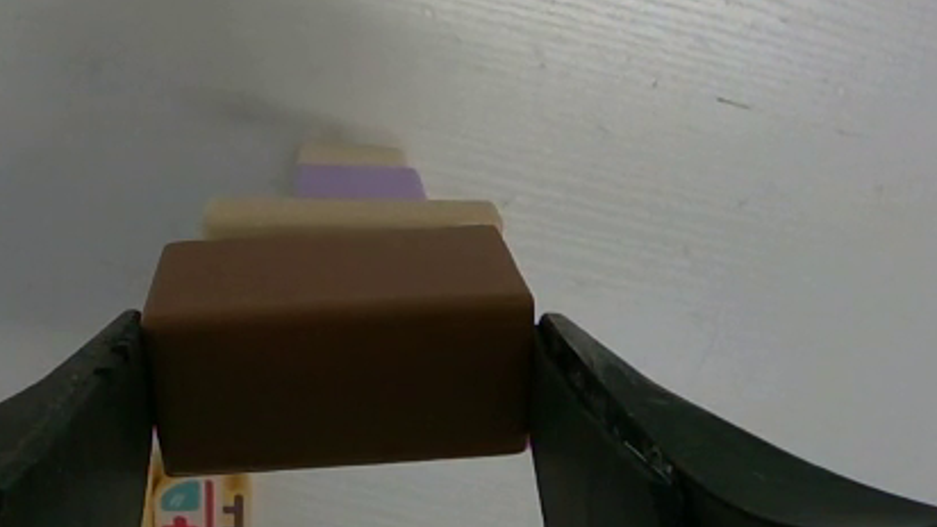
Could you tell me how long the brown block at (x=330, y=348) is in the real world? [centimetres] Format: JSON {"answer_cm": 6}
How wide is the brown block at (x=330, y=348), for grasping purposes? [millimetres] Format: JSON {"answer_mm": 37}
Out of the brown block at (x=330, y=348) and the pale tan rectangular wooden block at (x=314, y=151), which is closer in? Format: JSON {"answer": "brown block"}
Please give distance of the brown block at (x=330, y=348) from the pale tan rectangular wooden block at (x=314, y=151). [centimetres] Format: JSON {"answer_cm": 12}
